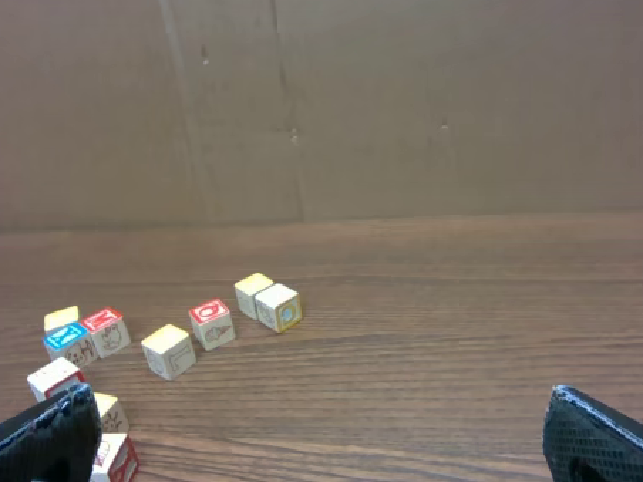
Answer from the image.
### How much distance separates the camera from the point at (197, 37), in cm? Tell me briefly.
Estimated at 58.0 cm.

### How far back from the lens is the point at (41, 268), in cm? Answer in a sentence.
Its depth is about 62.5 cm.

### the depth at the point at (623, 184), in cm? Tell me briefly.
Around 55.9 cm.

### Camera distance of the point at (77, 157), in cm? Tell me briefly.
Depth: 69.2 cm.

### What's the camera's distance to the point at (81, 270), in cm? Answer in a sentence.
I'd estimate 60.0 cm.

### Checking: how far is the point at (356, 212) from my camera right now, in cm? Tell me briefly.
About 64.1 cm.

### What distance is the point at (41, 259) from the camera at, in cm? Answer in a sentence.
It's about 65.0 cm away.

